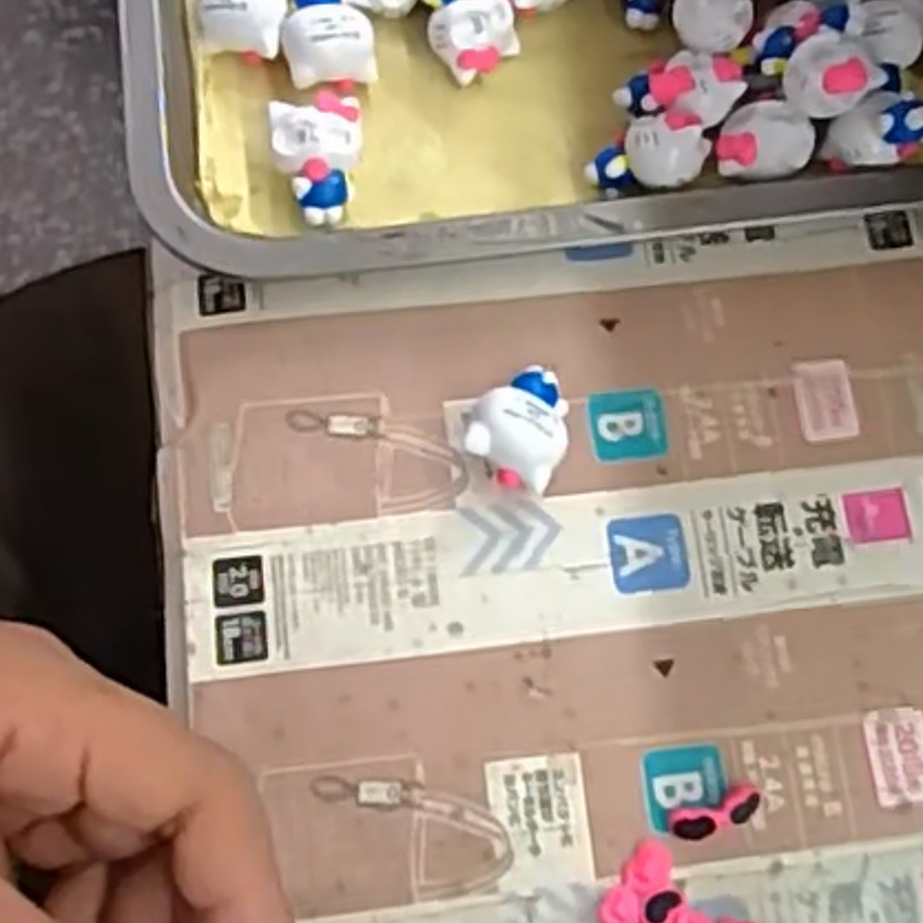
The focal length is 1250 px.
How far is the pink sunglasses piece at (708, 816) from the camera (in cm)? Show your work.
Edges: (667, 831), (760, 796)
Physical span ≈ 2.5 cm
Span in the image = √((760 - 667)² + (831 - 796)²) = 99 px
Distance = focal length · physical span / span in the image = 1250 · 2.5 / 99 = 31.6 cm
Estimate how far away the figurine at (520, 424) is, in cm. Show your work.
Edges: (532, 366), (532, 498)
Physical span ≈ 3.5 cm
Span in the image = 498 - 366 = 132 px
Distance = focal length · physical span / span in the image = 1250 · 3.5 / 132 = 33.1 cm
